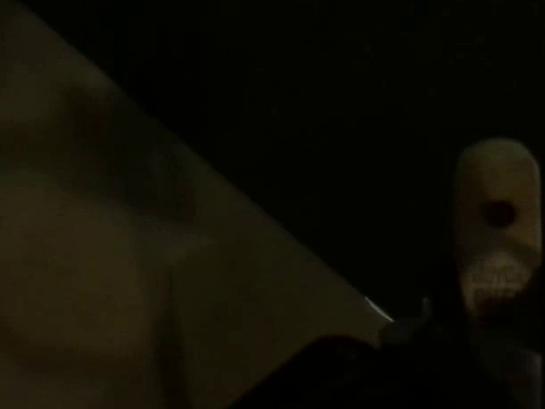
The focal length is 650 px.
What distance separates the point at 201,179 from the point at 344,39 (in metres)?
0.10

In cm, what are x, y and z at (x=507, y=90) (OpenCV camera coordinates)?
(10.6, -5.2, 28.6)

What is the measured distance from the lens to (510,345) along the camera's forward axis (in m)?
0.15

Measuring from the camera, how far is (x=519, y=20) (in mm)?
264

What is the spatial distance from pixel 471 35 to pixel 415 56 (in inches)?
1.01

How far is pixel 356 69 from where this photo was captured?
29.3cm

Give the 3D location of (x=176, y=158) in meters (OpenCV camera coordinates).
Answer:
(-0.045, -0.022, 0.329)

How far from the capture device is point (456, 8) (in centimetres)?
26.6

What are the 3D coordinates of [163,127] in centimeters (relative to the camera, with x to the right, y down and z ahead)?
(-5.1, -3.7, 33.0)

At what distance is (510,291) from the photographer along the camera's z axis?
14.7 cm

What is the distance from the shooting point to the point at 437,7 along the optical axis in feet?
0.88

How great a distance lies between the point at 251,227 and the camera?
353 millimetres

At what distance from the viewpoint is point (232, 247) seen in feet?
1.11

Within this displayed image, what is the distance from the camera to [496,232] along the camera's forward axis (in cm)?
14.7

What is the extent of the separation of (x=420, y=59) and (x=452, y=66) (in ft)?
0.05
